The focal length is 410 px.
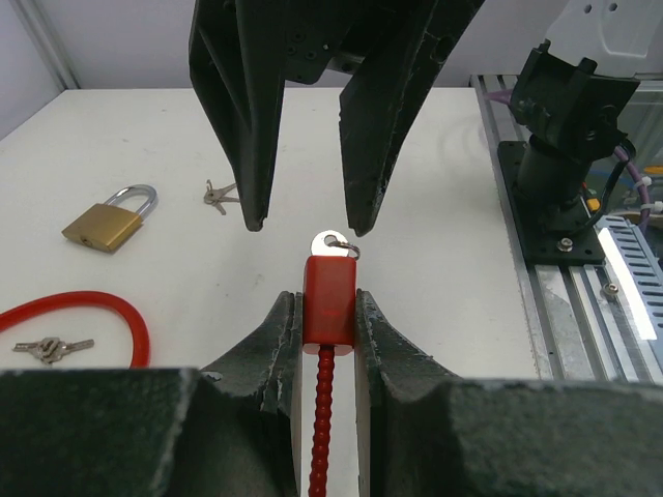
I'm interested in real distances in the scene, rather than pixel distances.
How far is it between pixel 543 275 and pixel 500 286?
0.147 feet

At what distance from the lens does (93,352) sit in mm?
337

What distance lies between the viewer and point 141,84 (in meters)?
0.73

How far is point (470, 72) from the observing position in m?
0.66

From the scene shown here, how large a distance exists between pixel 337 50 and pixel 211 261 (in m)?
0.27

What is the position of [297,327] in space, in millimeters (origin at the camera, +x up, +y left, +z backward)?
(-20, 9, -107)

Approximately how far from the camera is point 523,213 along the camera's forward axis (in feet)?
1.34

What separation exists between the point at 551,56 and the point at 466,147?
0.596 feet

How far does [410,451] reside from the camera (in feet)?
0.17

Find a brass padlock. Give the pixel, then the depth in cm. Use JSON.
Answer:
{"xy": [108, 220], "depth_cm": 43.0}

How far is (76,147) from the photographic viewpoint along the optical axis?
571 millimetres

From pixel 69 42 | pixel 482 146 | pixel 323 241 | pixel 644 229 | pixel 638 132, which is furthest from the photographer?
pixel 69 42

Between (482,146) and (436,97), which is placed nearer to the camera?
(482,146)

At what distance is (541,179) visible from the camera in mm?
393

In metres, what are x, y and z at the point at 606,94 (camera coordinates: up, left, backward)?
(0.123, -0.214, -0.313)

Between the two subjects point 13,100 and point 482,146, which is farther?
point 13,100

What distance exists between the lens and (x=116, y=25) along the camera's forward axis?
664 mm

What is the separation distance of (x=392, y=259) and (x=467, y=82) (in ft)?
1.42
